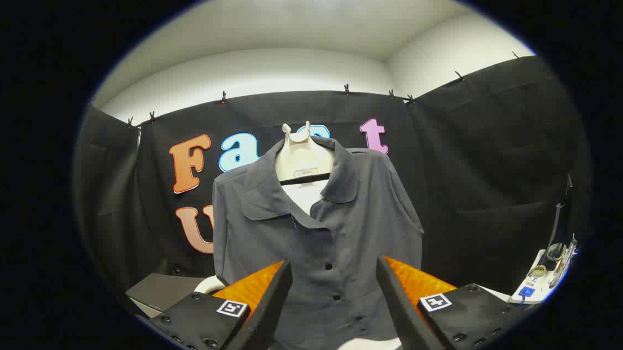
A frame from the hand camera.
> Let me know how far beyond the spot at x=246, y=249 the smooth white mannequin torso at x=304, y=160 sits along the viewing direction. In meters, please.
0.067
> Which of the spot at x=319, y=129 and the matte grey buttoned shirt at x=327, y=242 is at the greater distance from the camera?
spot at x=319, y=129
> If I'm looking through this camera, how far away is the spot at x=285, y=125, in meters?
0.352
